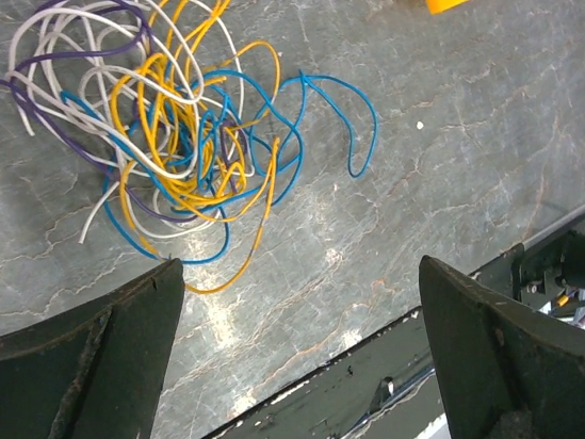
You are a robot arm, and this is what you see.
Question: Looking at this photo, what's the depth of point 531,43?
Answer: About 0.408 meters.

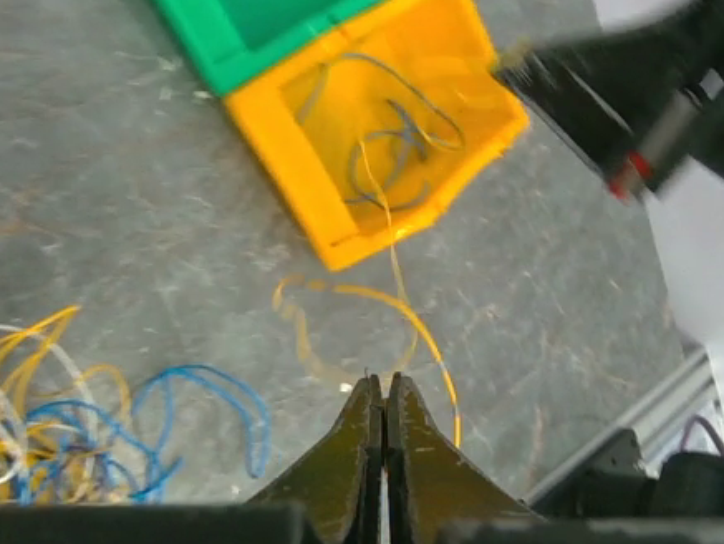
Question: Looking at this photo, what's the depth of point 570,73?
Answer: About 0.286 meters.

